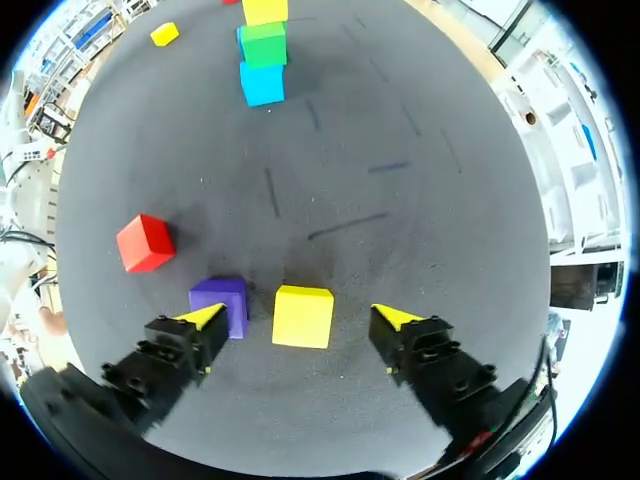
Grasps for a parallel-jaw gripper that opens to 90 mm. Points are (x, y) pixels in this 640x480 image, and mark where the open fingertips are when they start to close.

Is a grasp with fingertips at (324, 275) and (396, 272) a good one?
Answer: No

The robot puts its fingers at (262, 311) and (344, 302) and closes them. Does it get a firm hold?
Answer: Yes

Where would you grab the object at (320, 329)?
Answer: [[262, 306], [345, 311]]

